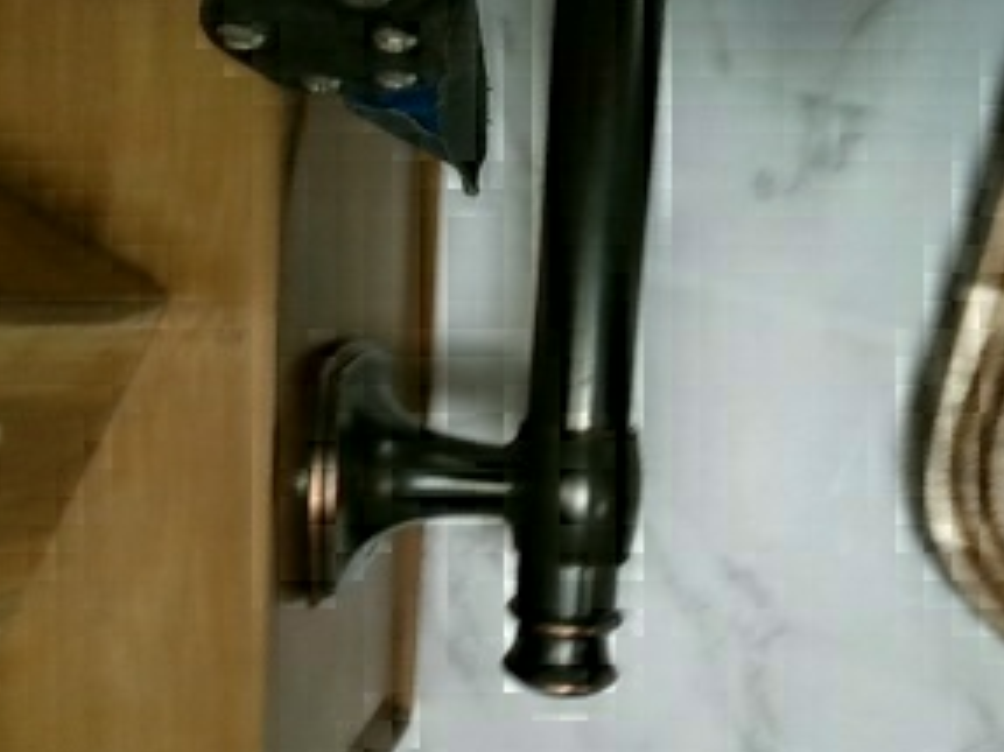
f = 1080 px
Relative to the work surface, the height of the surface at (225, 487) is 12.4 cm.
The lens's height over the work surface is 28.8 cm.
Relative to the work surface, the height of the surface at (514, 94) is 0.0 cm.
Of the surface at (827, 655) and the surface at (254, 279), the surface at (827, 655) is lower.
